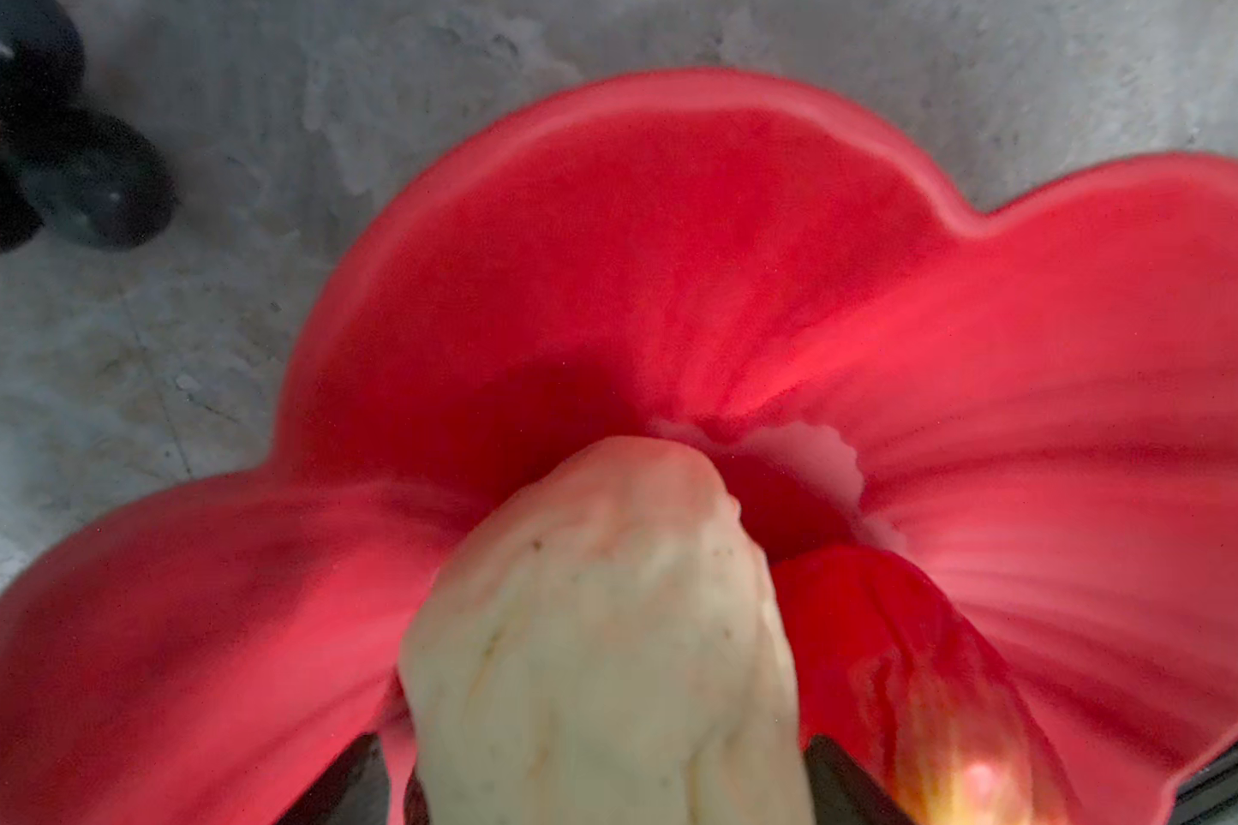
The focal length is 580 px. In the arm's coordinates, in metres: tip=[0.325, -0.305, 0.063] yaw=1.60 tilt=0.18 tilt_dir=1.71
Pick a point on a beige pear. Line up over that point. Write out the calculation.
Beige pear: at (608, 660)
Where the gripper would land: (555, 548)
Error right in the picture ≈ 0.001 m
Error up in the picture ≈ 0.028 m (measured parallel to the ground, though from here the point appears below the landing spot)
Picture right, in the arm's axes = (cos(yaw), sin(yaw)) = (cos(1.60), sin(1.60)) = (-0.029, 1.000)
Picture up, in the arm's axes = (-sin(yaw), cos(yaw)) = (-1.000, -0.029)
Move = error right · picture right + error up · picture up = 0.001 · (-0.029, 1.000) + 0.028 · (-1.000, -0.029) = (-0.028, 0.000) m
Target = tip + move = (0.325, -0.305) + (-0.028, 0.000) = (0.297, -0.305) m
Distance to move = √((-0.028)² + 0.000²) = 0.028 m
Lined up before moving (within 0.02 m)? 0.028 ≥ 0.02, so no
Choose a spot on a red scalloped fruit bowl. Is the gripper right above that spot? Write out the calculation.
Red scalloped fruit bowl: at (671, 259)
Where the gripper would land: (555, 548)
Error right in the picture ≈ 0.015 m
Error up in the picture ≈ 0.072 m
Picture right, in the arm's axes = (cos(yaw), sin(yaw)) = (cos(1.60), sin(1.60)) = (-0.029, 1.000)
Picture up, in the arm's axes = (-sin(yaw), cos(yaw)) = (-1.000, -0.029)
Move = error right · picture right + error up · picture up = 0.015 · (-0.029, 1.000) + 0.072 · (-1.000, -0.029) = (-0.072, 0.013) m
Target = tip + move = (0.325, -0.305) + (-0.072, 0.013) = (0.253, -0.292) m
Distance to move = √((-0.072)² + 0.013²) = 0.073 m
Lined up (within 0.02 m)? 0.073 ≥ 0.02, so no
